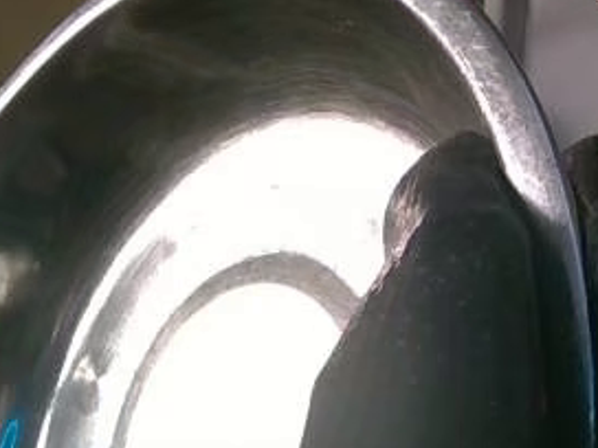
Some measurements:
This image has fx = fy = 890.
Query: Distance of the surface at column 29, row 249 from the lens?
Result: Roughly 18.9 centimetres.
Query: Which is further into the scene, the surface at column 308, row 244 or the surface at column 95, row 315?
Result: The farther one is the surface at column 95, row 315.
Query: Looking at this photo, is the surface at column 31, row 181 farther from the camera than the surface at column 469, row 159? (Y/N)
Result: Y
